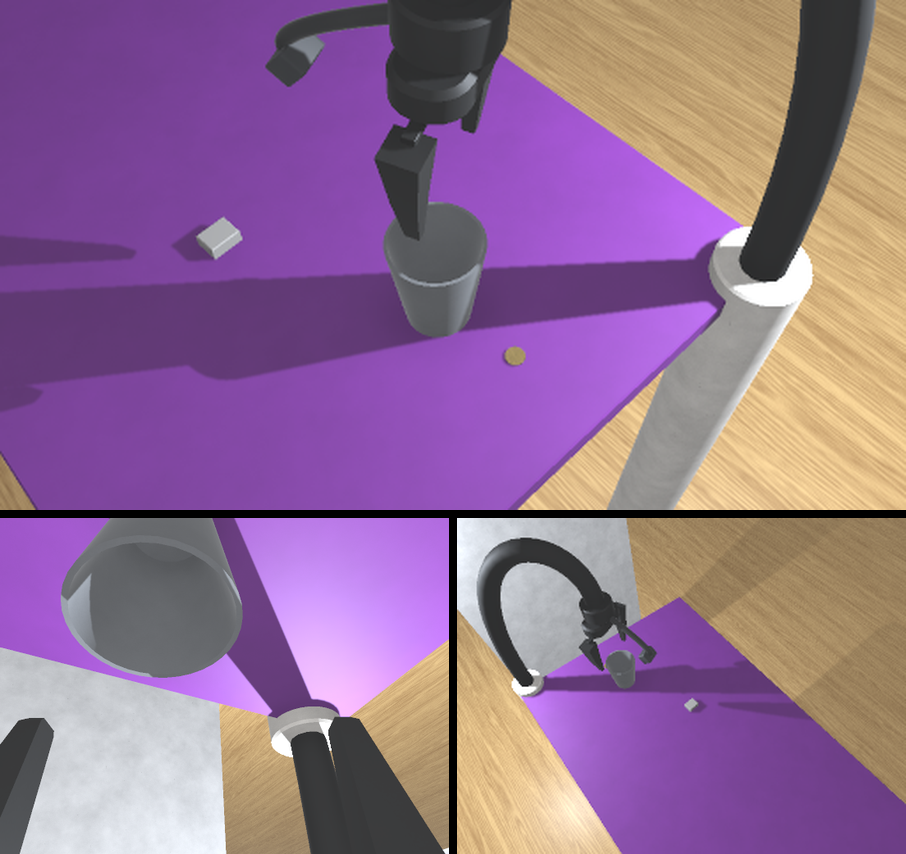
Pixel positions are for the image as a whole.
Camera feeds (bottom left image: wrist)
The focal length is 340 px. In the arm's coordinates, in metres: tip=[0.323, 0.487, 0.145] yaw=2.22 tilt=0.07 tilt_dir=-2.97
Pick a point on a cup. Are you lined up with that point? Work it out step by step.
Cup: at (154, 586)
Spot straight below the gripper: (194, 527)
Gap right in the image ≈ -0.029 m
Gap up in the image ≈ -0.028 m
Image right, in the arm's axes = (cos(yaw), sin(yaw)) = (cos(2.22), sin(2.22)) = (-0.605, 0.797)
Image up, in the arm's axes = (-sin(yaw), cos(yaw)) = (-0.797, -0.605)
Move = gap right × image right + gap up × image up = -0.029 × (-0.605, 0.797) + (-0.028) × (-0.797, -0.605) = (0.040, -0.006) m
Target = tip + move = (0.323, 0.487) + (0.040, -0.006) = (0.363, 0.481) m
Distance to move = √(0.040² + (-0.006)²) = 0.040 m
Lined up (within 0.02 m)? 0.040 ≥ 0.02, so no
